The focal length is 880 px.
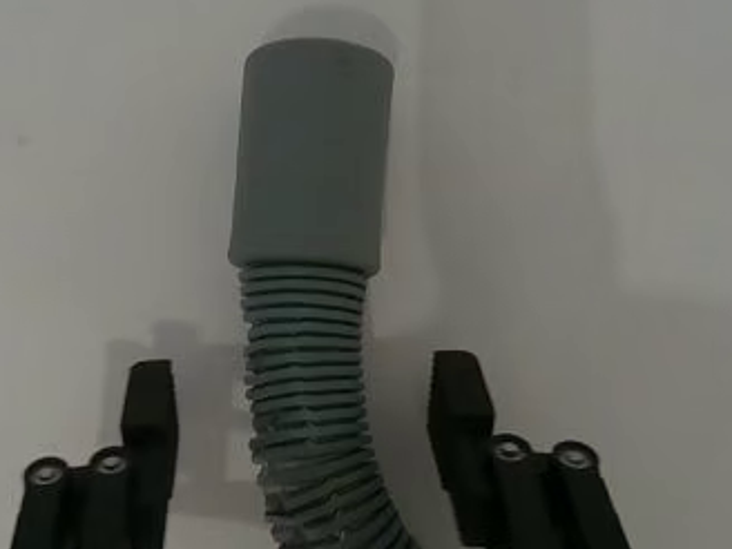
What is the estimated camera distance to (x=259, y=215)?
13.9 centimetres

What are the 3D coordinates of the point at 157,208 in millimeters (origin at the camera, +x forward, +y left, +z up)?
(163, 40, 12)

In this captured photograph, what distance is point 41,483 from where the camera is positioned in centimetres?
14.2

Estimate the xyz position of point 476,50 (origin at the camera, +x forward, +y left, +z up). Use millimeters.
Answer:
(164, -20, 41)

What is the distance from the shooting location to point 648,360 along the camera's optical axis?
0.530 ft

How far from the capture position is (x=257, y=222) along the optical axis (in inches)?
5.60

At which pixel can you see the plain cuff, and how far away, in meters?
[313, 155], 0.139 meters

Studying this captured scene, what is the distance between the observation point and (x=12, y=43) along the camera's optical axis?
0.540 ft

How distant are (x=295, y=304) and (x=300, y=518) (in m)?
0.04

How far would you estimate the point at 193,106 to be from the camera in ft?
0.54

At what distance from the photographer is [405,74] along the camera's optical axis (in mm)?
164

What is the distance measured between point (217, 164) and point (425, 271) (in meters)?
0.04

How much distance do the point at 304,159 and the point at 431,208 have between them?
1.29 inches

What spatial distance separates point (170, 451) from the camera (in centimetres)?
15.3

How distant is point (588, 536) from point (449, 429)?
30 millimetres
